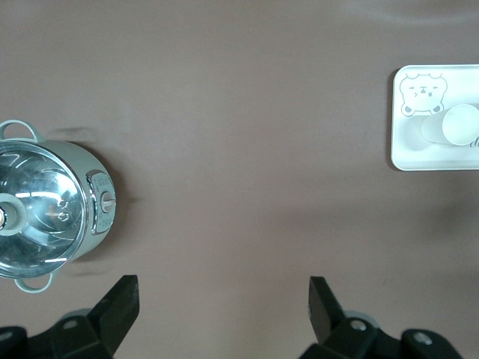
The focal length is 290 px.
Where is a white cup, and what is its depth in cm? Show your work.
Location: (454, 126)
Edge pixels: (449, 109), (449, 143)
Apparent span = 143 - 109 = 34 px
Physical span ≈ 6.5 cm
Depth = focal length · physical span / apparent span = 290 · 6.5 / 34 = 55.4 cm
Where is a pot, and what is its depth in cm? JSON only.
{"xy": [58, 198], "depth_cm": 56.2}
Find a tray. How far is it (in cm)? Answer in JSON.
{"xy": [426, 90], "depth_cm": 61.4}
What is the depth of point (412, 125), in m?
0.62
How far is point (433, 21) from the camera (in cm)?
60.5
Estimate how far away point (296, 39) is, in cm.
60.3
